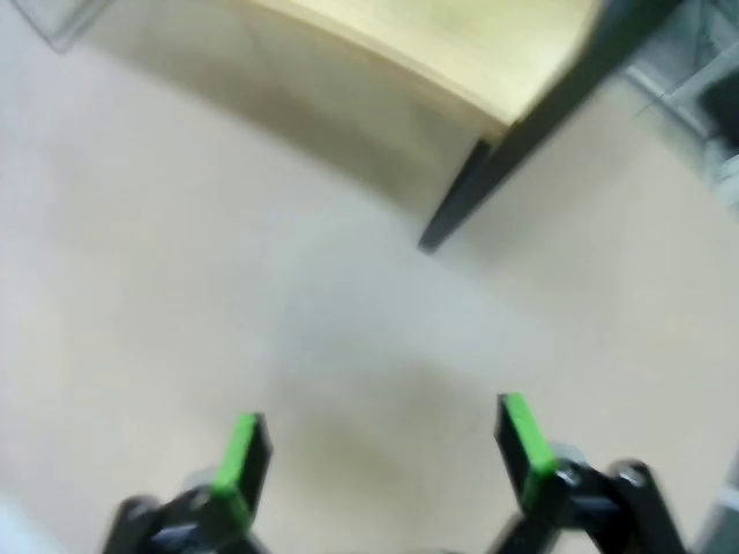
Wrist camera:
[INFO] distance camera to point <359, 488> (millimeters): 248
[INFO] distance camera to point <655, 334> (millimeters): 245
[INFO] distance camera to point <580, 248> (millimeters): 255
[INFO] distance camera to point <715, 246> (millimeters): 248
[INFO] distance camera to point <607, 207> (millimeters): 254
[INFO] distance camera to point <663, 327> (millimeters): 245
